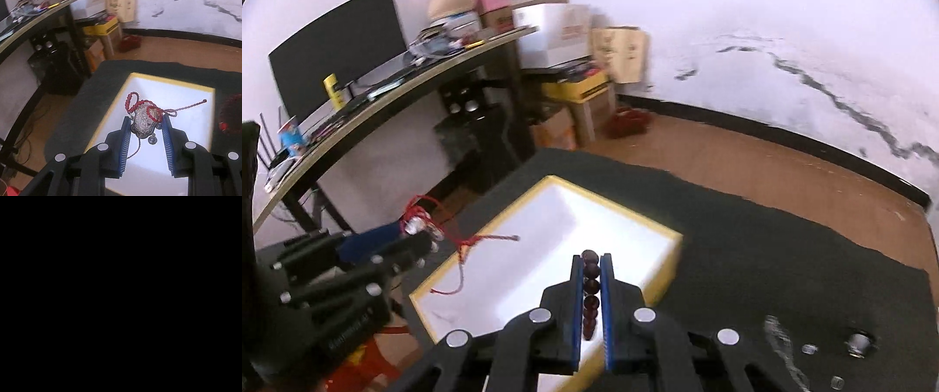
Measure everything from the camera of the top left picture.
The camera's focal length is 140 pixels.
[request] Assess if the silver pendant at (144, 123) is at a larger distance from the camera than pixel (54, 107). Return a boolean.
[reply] false
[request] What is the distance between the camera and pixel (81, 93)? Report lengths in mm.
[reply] 558
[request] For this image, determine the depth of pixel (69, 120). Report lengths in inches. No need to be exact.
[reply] 19
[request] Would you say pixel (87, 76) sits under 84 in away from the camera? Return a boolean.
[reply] true
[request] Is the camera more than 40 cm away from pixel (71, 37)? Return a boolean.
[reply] true
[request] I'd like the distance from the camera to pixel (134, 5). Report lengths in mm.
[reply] 1310
